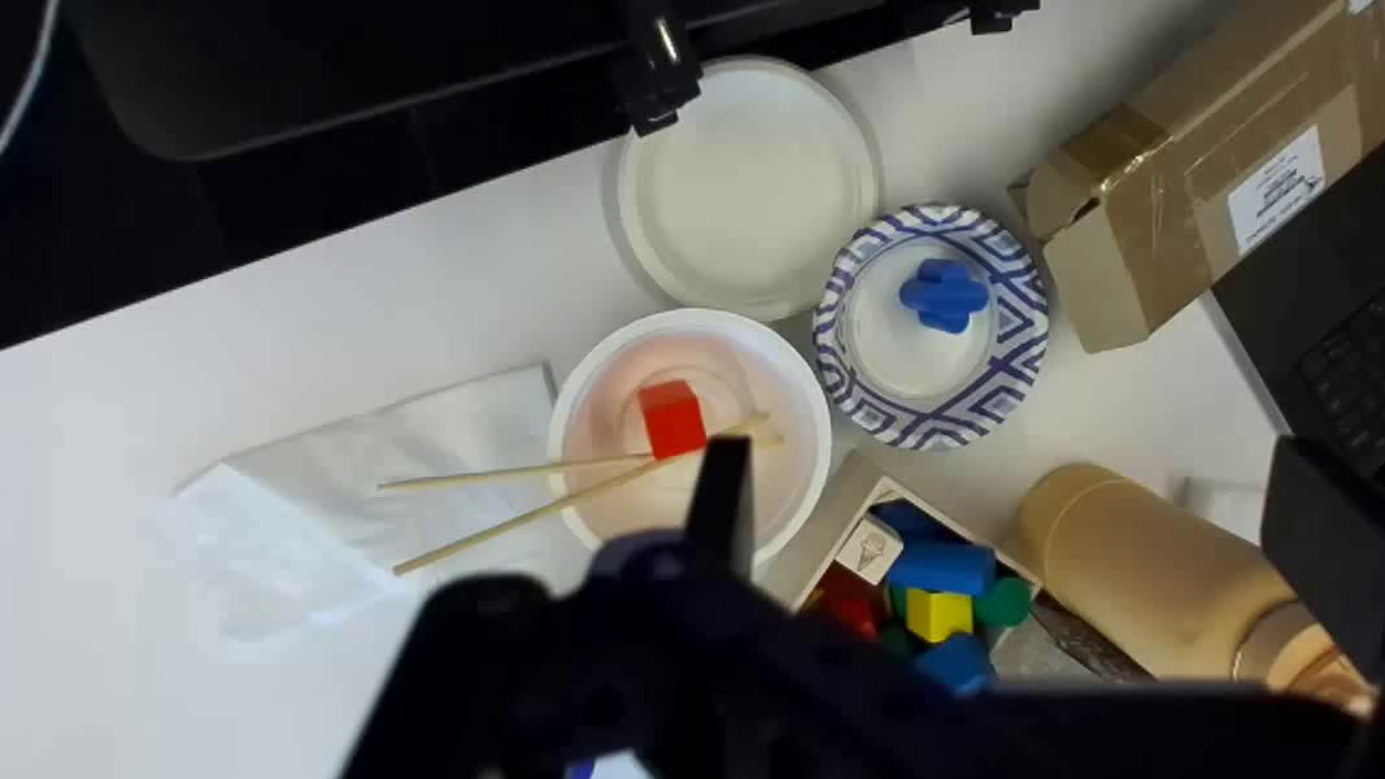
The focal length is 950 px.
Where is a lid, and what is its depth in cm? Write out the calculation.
Pixel: (748, 185)
Edge pixels: (655, 282), (844, 109)
Size in pixels = sqrt((844 - 655)**2 + (282 - 109)**2) = 256 px
True size ~ 15.0 cm
Distance from the camera = focal length * true size / size in pixels = 950 * 15.0 / 256 = 55.7 cm
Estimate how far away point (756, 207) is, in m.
0.564
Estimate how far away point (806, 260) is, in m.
0.577
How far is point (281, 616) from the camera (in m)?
0.536
